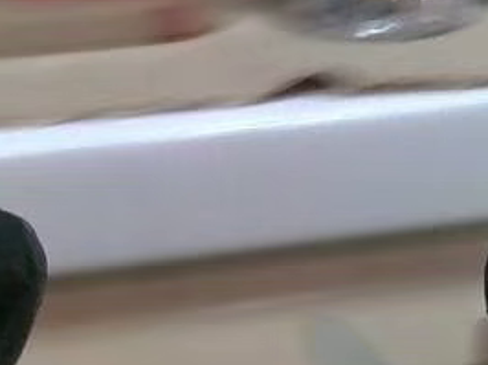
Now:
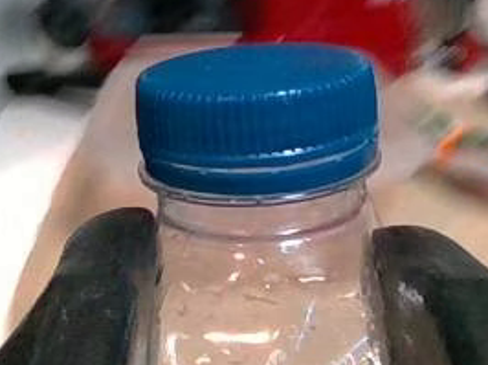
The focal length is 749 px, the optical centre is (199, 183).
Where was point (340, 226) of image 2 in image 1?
moved
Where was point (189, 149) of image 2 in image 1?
moved
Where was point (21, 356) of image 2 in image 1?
on the gripper
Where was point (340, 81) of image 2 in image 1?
moved
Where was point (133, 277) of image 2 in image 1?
on the gripper
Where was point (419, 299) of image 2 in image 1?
on the gripper
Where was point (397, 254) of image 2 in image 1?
on the gripper
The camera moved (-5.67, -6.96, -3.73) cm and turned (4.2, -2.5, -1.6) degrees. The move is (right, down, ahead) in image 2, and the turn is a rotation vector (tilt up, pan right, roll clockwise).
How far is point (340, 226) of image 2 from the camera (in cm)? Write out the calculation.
Same point in image 1: it moved, so can't triangulate
Depth ~ 9.1 cm
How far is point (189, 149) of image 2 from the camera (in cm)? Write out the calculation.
Same point in image 1: it moved, so can't triangulate
Depth ~ 8.7 cm
